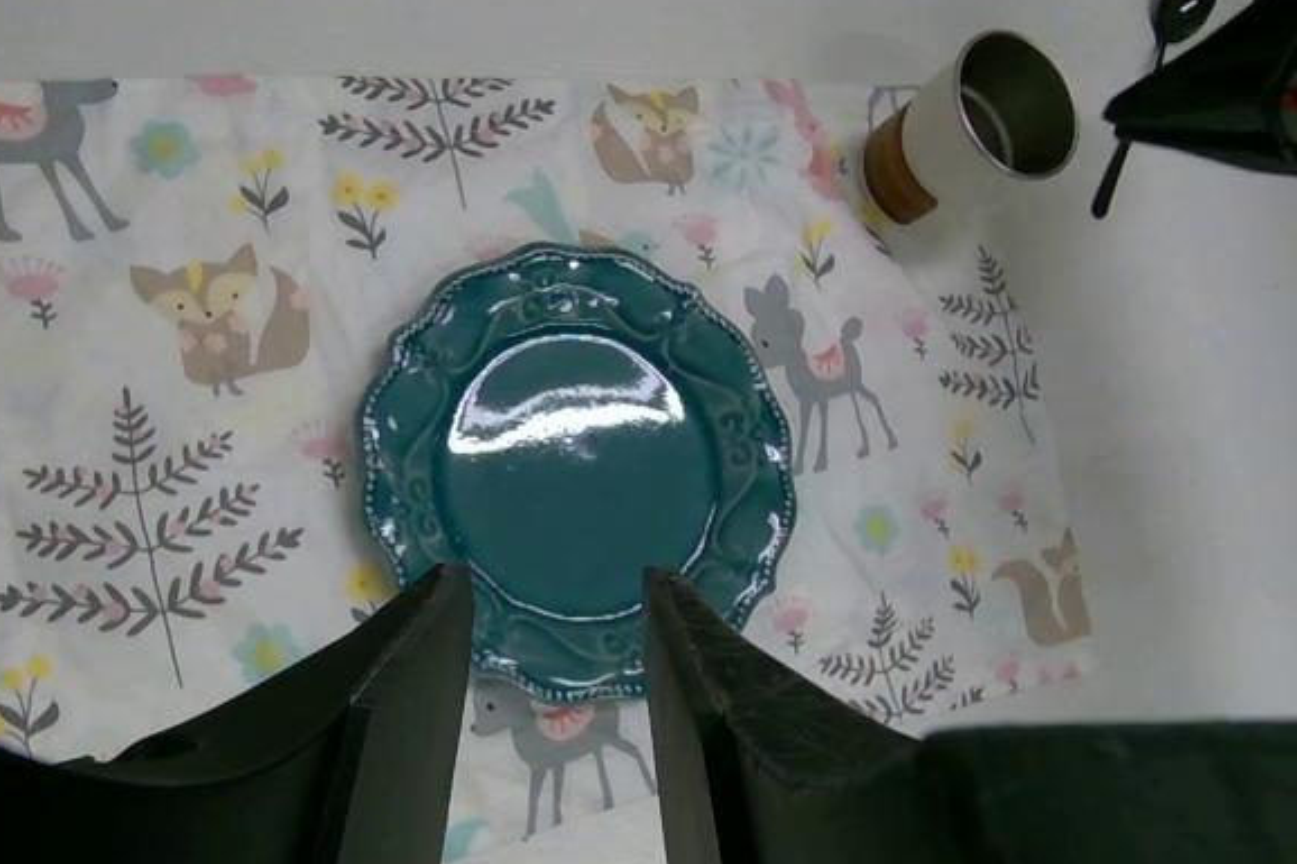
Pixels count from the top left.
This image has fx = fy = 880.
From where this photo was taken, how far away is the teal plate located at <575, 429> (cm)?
40.5 centimeters.

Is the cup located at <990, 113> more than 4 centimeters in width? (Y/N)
Y.

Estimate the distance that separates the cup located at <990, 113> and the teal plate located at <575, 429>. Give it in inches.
11.2 inches.

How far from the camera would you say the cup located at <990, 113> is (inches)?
18.2 inches.

